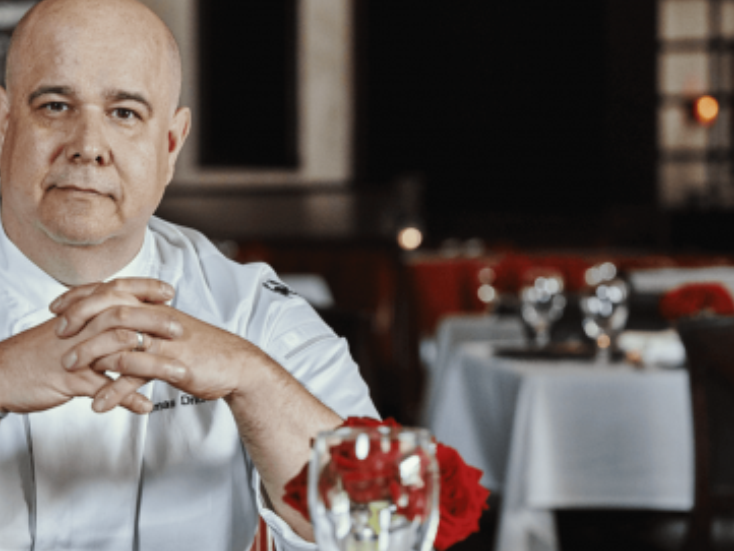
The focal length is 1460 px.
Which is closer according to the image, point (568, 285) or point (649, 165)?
point (568, 285)

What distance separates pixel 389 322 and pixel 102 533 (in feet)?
21.2

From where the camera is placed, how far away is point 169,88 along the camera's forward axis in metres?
1.60

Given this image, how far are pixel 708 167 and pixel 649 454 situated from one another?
13617mm

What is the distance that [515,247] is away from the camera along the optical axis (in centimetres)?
1139

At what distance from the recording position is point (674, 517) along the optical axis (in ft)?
10.6

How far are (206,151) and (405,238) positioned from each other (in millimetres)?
2689

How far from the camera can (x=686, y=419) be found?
3551 mm

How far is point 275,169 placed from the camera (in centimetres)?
1148

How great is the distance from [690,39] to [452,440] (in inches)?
526

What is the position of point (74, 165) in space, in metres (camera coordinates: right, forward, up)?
(-0.31, 1.51, 0.11)

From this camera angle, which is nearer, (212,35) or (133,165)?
(133,165)

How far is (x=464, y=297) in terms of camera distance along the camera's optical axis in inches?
290

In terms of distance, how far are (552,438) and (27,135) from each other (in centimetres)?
227

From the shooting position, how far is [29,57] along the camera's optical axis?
1.53 meters

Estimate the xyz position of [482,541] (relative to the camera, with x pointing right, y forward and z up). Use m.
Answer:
(0.32, 4.08, -0.74)

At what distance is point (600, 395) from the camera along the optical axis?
11.7 ft

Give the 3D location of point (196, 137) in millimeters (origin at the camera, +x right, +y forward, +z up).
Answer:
(-1278, 10914, 1036)

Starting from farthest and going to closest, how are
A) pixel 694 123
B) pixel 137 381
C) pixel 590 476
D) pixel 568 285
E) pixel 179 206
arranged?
pixel 694 123 > pixel 179 206 > pixel 568 285 > pixel 590 476 > pixel 137 381

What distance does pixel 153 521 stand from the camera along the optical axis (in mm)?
1502

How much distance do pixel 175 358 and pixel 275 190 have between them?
931cm

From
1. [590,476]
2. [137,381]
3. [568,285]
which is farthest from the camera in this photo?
[568,285]

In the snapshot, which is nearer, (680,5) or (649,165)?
(649,165)
